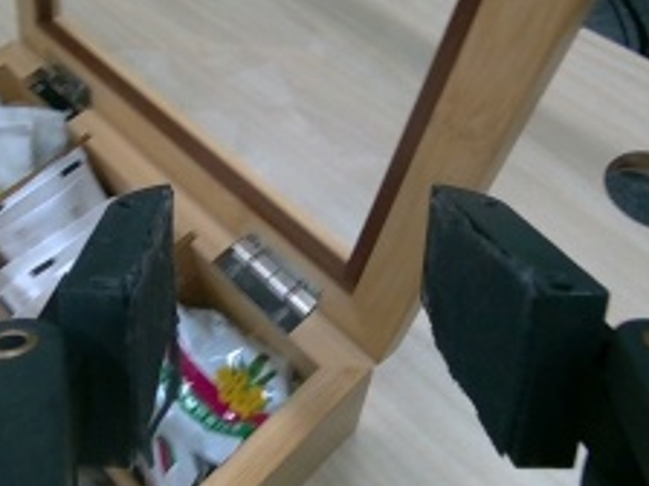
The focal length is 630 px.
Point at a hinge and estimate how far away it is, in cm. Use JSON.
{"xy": [265, 276], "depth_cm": 22.4}
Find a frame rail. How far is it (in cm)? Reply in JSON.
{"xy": [485, 91], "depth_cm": 14.0}
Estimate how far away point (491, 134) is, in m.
0.143
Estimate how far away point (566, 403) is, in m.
0.070
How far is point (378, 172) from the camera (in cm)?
18.9
